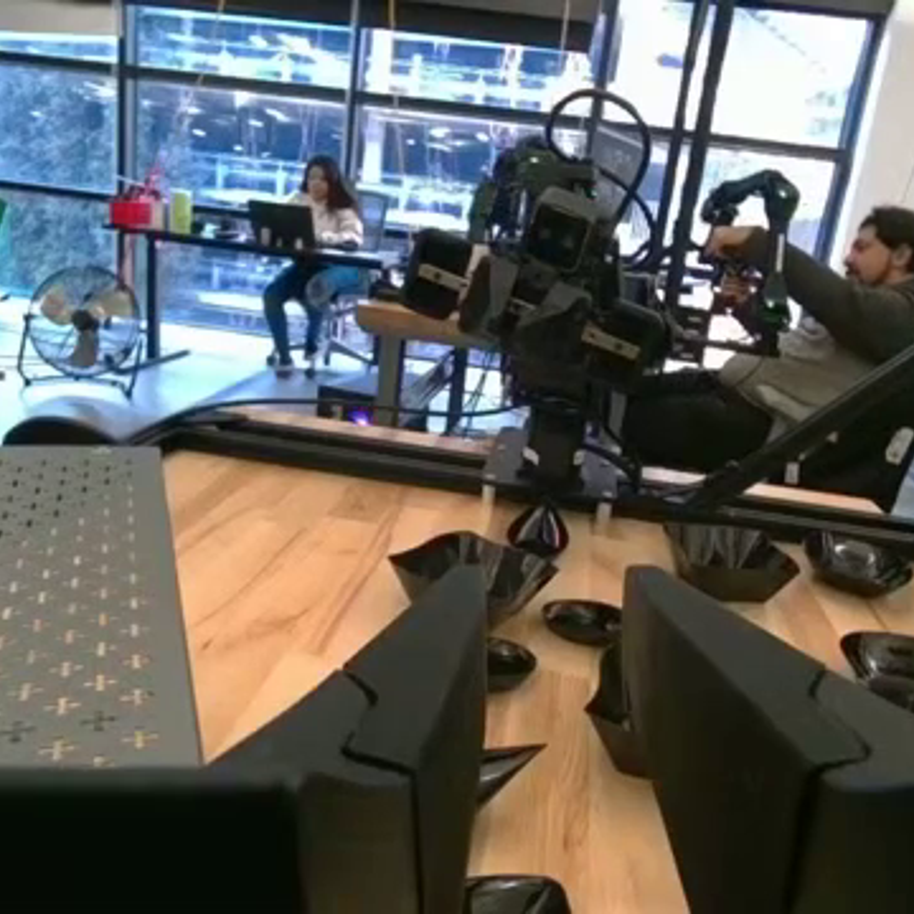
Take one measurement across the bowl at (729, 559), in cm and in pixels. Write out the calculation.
Real size: about 9.5 cm
Edge pixels: (677, 561), (799, 566)
Apparent size = sqrt((799 - 677)^2 + (566 - 561)^2) = 122 px
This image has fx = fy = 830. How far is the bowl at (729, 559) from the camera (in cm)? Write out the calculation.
Distance from the camera = focal length * real size / apparent size = 830 * 9.5 / 122 = 64.6 cm
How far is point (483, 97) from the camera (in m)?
4.161
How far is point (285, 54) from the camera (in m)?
4.198
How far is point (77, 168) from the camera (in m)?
4.366
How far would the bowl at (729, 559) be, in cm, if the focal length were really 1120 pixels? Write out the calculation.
Distance from the camera = focal length * real size / apparent size = 1120 * 9.5 / 122 = 87.2 cm
